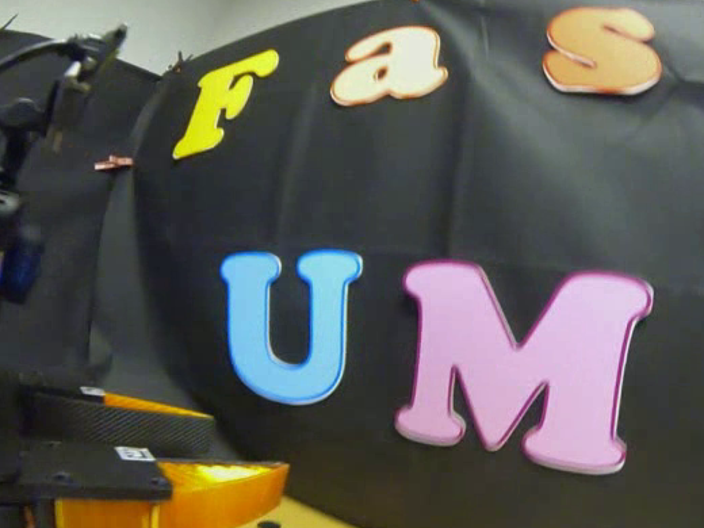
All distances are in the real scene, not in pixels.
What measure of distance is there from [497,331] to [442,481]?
295 mm

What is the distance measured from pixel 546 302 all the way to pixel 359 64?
0.664 m

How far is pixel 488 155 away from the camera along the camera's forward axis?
2.101 feet

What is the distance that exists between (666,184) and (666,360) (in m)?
0.284

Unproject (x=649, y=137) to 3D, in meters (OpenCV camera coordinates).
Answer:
(0.412, -0.245, 0.510)

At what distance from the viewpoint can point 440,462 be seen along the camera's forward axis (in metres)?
0.601

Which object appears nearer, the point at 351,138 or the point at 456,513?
the point at 456,513

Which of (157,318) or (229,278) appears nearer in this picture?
(229,278)

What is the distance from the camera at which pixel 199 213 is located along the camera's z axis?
3.195ft

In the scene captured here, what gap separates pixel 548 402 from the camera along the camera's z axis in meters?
0.519

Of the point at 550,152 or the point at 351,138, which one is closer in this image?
the point at 550,152

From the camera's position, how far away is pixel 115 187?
3.378 ft

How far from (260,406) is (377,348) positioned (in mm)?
316

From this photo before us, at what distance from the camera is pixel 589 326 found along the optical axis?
50.8cm

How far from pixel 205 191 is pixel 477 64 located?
0.653m

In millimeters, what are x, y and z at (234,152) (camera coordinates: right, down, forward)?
(-273, -301, 952)

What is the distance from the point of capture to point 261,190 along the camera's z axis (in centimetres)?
88.1

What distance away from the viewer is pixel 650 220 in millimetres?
491

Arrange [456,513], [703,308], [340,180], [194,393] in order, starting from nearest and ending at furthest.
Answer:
[703,308] < [456,513] < [340,180] < [194,393]

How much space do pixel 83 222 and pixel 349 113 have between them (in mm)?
666

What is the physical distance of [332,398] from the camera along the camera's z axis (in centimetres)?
72.5

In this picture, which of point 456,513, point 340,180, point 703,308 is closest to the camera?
point 703,308

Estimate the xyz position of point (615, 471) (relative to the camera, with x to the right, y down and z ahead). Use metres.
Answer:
(0.361, 0.312, 0.448)
